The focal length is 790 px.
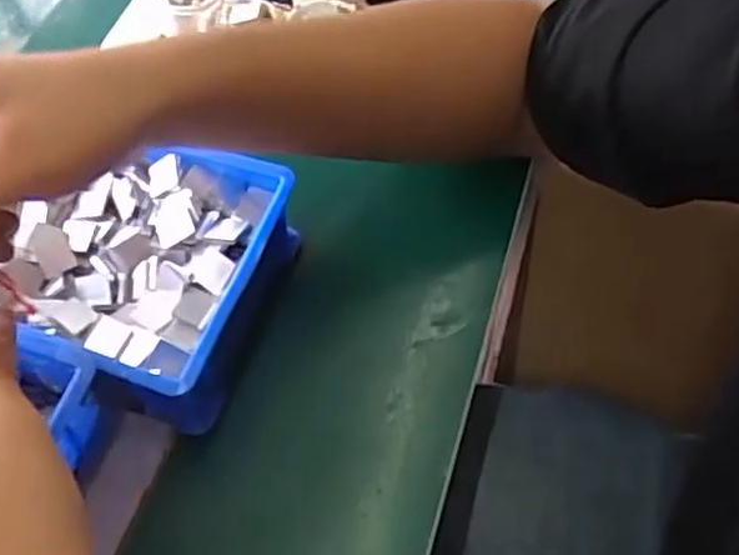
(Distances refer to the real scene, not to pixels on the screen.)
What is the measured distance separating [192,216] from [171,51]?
126 mm

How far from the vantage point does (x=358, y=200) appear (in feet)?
1.688

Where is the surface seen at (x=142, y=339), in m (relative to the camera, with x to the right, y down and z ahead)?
(-0.123, 0.033, 0.419)

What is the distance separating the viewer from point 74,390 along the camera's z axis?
372mm

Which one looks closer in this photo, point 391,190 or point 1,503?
point 1,503

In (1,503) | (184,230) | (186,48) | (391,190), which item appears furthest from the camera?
(391,190)

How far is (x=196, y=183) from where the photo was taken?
0.450m

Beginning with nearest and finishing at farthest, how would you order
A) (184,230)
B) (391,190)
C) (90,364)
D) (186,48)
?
(186,48), (90,364), (184,230), (391,190)

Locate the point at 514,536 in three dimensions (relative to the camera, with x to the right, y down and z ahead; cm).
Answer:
(9.5, 17.2, 54.9)

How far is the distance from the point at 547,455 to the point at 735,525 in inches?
8.40

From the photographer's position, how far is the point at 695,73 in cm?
35.5

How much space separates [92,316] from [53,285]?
0.037 metres

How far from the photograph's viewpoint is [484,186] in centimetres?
52.8

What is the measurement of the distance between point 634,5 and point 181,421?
1.032ft

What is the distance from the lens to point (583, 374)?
64.7cm

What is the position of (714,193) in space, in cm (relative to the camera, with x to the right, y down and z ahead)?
(17.7, -4.5, 42.6)

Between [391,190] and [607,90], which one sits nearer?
[607,90]

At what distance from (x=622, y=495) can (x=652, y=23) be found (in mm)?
323

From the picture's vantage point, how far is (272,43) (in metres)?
0.368

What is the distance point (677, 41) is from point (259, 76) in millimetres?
191

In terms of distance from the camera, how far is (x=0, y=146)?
28.6 centimetres

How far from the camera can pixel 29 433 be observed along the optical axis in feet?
0.947
